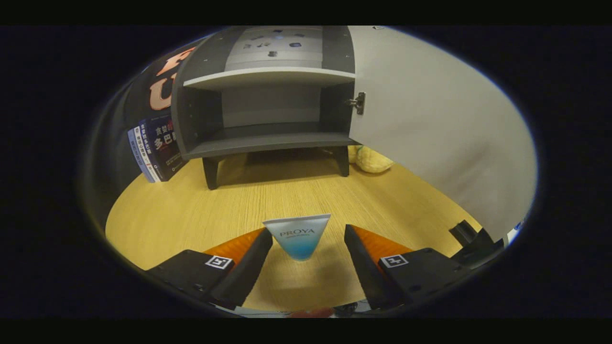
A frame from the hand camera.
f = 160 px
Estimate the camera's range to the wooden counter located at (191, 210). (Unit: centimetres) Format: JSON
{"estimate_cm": 26.1}
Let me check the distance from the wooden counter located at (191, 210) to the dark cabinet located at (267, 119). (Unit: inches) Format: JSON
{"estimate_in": 17.2}
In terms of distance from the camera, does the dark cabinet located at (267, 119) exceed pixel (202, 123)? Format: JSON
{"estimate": true}
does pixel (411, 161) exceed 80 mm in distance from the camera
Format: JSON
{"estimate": true}
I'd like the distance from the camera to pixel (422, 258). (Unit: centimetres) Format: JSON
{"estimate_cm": 6.4}
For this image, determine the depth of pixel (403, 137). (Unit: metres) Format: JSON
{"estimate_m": 0.203}
